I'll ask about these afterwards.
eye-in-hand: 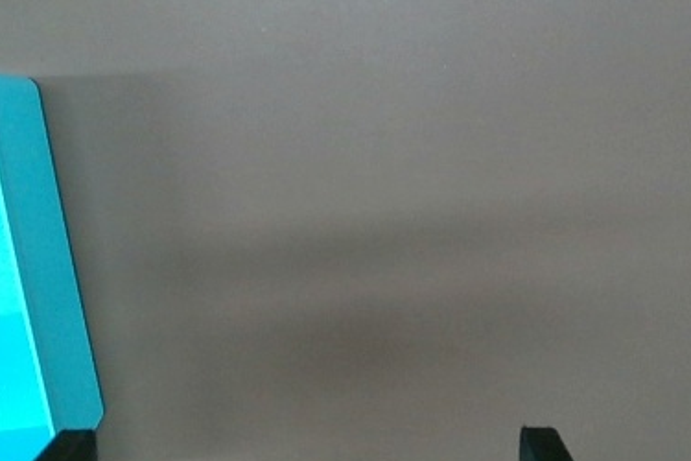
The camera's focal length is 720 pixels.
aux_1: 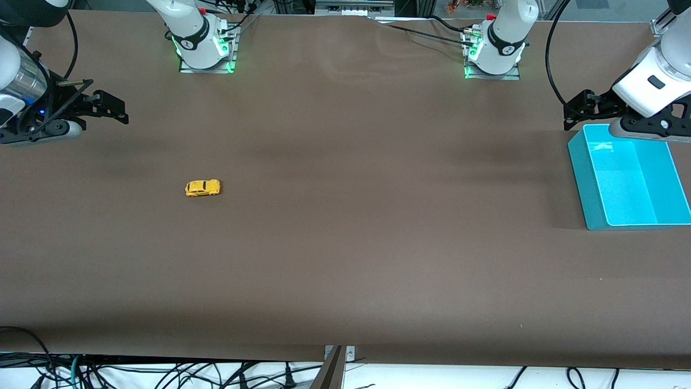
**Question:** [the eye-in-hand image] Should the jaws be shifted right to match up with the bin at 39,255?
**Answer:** no

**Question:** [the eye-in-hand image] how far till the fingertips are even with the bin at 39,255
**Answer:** approx. 370 millimeters

